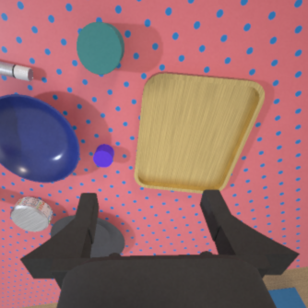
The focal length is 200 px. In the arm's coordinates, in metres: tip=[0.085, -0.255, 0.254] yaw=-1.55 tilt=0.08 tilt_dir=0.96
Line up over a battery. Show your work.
Battery: pixel (7, 69)
Going straight down, the gripper lands at: (147, 95)
Error right in the image ≈ -0.198 m
Error up in the image ≈ 0.044 m
Image right, in the arm's axes = (cos(yaw), sin(yaw)) = (cos(-1.55), sin(-1.55)) = (0.021, -1.000)
Image up, in the arm's axes = (-sin(yaw), cos(yaw)) = (1.000, 0.021)
Move = error right * image right + error up * image up = -0.198 * (0.021, -1.000) + 0.044 * (1.000, 0.021) = (0.040, 0.199) m
Target = tip + move = (0.085, -0.255) + (0.040, 0.199) = (0.125, -0.056) m
Distance to move = sqrt(0.040^2 + 0.199^2) = 0.203 m
Already lined up (within 0.02 m)? 0.203 >= 0.02, so no
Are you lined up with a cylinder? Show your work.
Cylinder: pixel (100, 47)
Going straight down, the gripper lands at: (147, 95)
Error right in the image ≈ -0.059 m
Error up in the image ≈ 0.068 m
Image right, in the arm's axes = (cos(yaw), sin(yaw)) = (cos(-1.55), sin(-1.55)) = (0.021, -1.000)
Image up, in the arm's axes = (-sin(yaw), cos(yaw)) = (1.000, 0.021)
Move = error right * image right + error up * image up = -0.059 * (0.021, -1.000) + 0.068 * (1.000, 0.021) = (0.067, 0.060) m
Target = tip + move = (0.085, -0.255) + (0.067, 0.060) = (0.152, -0.195) m
Distance to move = sqrt(0.067^2 + 0.060^2) = 0.090 m
Lined up (within 0.02 m)? 0.090 >= 0.02, so no
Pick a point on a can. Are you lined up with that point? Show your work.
Can: pixel (31, 214)
Going straight down, the gripper lands at: (147, 95)
Error right in the image ≈ -0.245 m
Error up in the image ≈ -0.234 m
Image right, in the arm's axes = (cos(yaw), sin(yaw)) = (cos(-1.55), sin(-1.55)) = (0.021, -1.000)
Image up, in the arm's axes = (-sin(yaw), cos(yaw)) = (1.000, 0.021)
Move = error right * image right + error up * image up = -0.245 * (0.021, -1.000) + (-0.234) * (1.000, 0.021) = (-0.239, 0.240) m
Target = tip + move = (0.085, -0.255) + (-0.239, 0.240) = (-0.154, -0.015) m
Distance to move = sqrt((-0.239)^2 + 0.240^2) = 0.339 m
Lined up (within 0.02 m)? 0.339 >= 0.02, so no
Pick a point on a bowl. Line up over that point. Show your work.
Bowl: pixel (29, 138)
Going straight down, the gripper lands at: (147, 95)
Error right in the image ≈ -0.211 m
Error up in the image ≈ -0.071 m
Image right, in the arm's axes = (cos(yaw), sin(yaw)) = (cos(-1.55), sin(-1.55)) = (0.021, -1.000)
Image up, in the arm's axes = (-sin(yaw), cos(yaw)) = (1.000, 0.021)
Move = error right * image right + error up * image up = -0.211 * (0.021, -1.000) + (-0.071) * (1.000, 0.021) = (-0.075, 0.210) m
Target = tip + move = (0.085, -0.255) + (-0.075, 0.210) = (0.010, -0.045) m
Distance to move = sqrt((-0.075)^2 + 0.210^2) = 0.223 m
Already lined up (within 0.02 m)? 0.223 >= 0.02, so no
